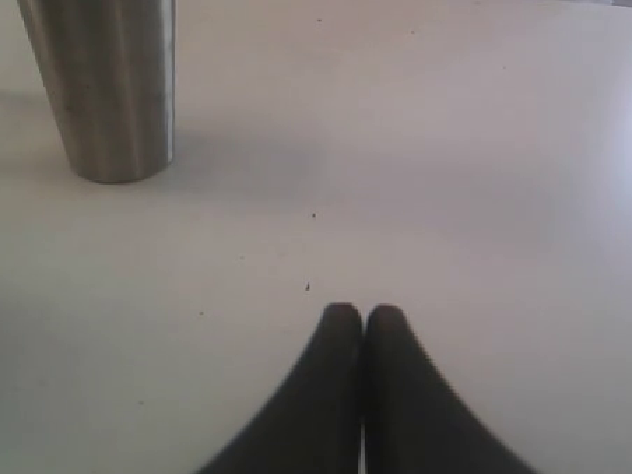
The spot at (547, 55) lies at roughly 59.4 centimetres from the camera.
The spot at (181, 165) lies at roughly 43.6 centimetres from the camera.
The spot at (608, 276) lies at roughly 37.0 centimetres from the camera.
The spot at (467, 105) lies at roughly 51.4 centimetres from the camera.
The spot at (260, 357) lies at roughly 32.0 centimetres from the camera.
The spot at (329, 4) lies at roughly 66.1 centimetres from the camera.
